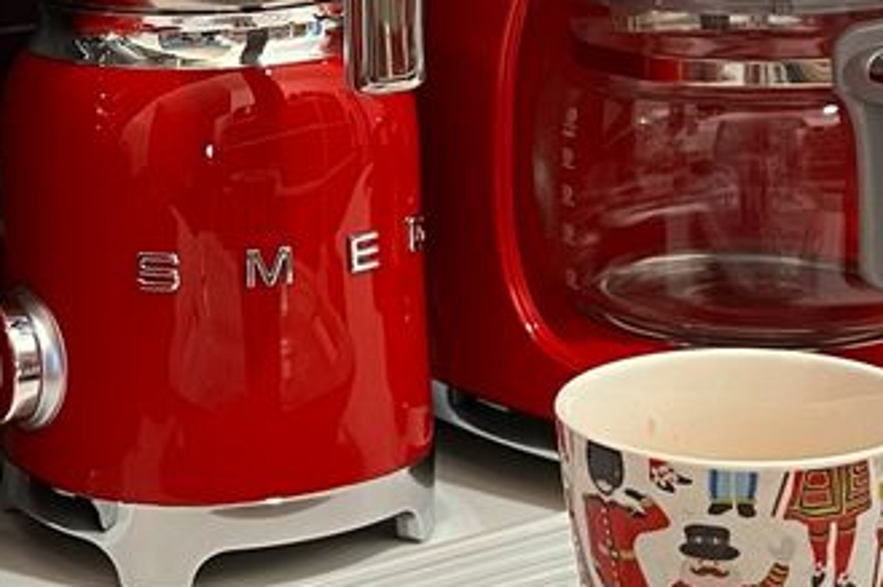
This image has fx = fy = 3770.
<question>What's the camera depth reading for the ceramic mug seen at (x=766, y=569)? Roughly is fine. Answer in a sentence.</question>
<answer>The camera is 965 mm from the ceramic mug seen at (x=766, y=569).</answer>
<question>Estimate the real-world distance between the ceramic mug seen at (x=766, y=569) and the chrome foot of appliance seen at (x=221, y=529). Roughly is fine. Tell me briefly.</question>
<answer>Roughly 232 mm.</answer>
